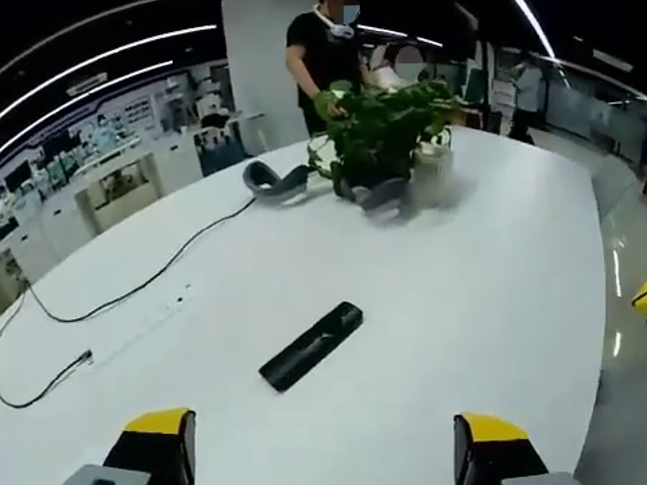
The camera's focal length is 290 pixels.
Could you work out the distance between the surface at (498, 411) and the surface at (449, 469) in mm?

86 mm.

Depth of the surface at (248, 73) from the viewer in mm?

2899 mm.

Depth reading at the surface at (334, 353) in mm?

323 mm.

Please verify whether the lens is less than 130 mm from the surface at (413, 410). True or false?

False.

Estimate depth: the surface at (498, 411). Give it in mm.

224 mm.

Find the distance between the surface at (449, 469) and the camera. Give it in mm.

186 mm.

Can you measure the surface at (334, 353) to the surface at (413, 410) in mm?

117 mm.

What's the distance from my viewpoint to the surface at (556, 247) in mm?

440 mm.

